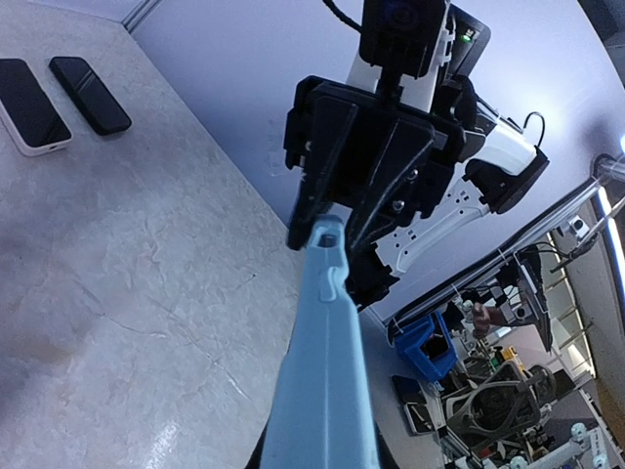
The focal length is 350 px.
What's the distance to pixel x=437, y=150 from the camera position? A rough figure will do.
~176 mm
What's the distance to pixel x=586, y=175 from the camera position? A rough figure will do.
~684 mm
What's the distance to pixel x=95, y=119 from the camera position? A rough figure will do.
~361 mm
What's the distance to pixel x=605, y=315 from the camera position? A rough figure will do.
~3624 mm
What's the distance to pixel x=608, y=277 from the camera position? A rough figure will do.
~3295 mm
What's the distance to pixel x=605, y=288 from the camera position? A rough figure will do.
~3438 mm
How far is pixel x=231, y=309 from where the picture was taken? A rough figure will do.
~410 mm
